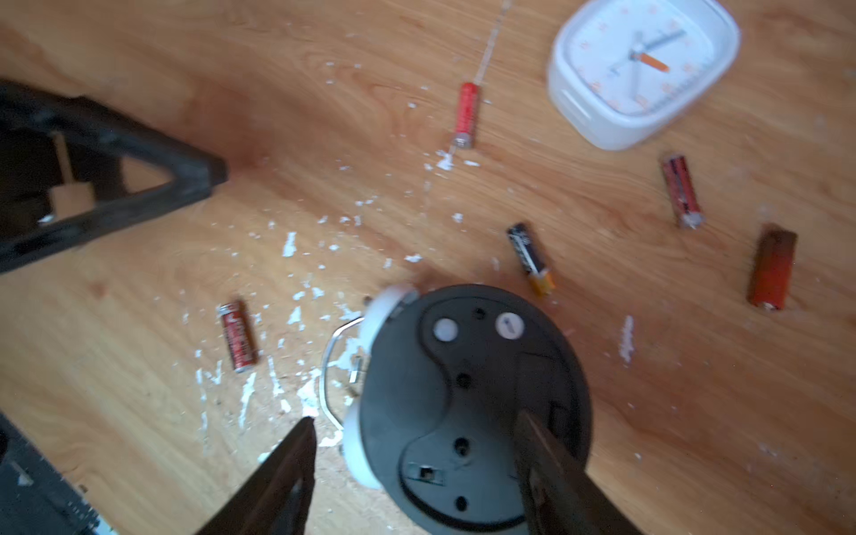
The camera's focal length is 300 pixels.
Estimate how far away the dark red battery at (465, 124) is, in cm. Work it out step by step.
Real size ≈ 5.0 cm
Opposite edges: (462, 148), (471, 82)
Apparent size = √((471 − 462)² + (148 − 82)²) = 67 px
Distance = focal length × real size / apparent size = 300 × 5.0 / 67 = 22.4 cm
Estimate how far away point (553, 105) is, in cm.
23.9
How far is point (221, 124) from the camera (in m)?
0.273
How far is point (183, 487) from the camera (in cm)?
21.8
